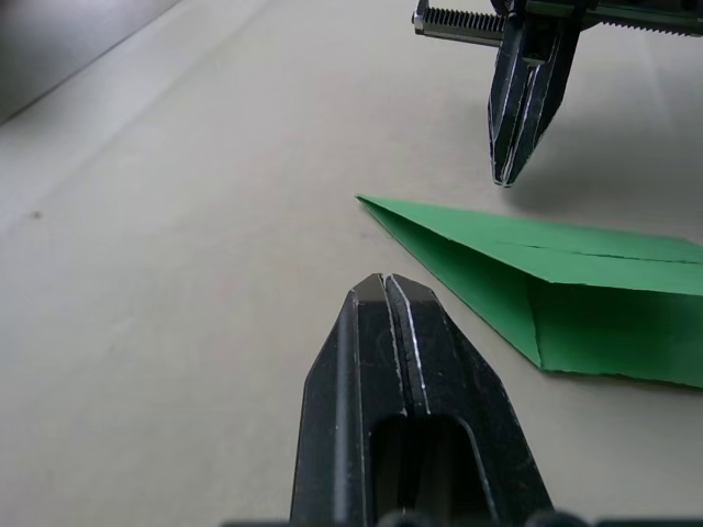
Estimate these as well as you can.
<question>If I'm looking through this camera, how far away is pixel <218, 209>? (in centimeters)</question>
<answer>19.0 centimetres</answer>
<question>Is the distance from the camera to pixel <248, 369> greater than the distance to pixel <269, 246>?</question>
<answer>nope</answer>
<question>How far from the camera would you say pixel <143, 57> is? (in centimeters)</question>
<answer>27.7 centimetres</answer>
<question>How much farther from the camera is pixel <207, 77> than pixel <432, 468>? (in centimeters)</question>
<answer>20.1 centimetres</answer>
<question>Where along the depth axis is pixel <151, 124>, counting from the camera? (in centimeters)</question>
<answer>23.2 centimetres</answer>
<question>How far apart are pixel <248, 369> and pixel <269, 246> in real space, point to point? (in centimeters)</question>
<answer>5.4 centimetres</answer>
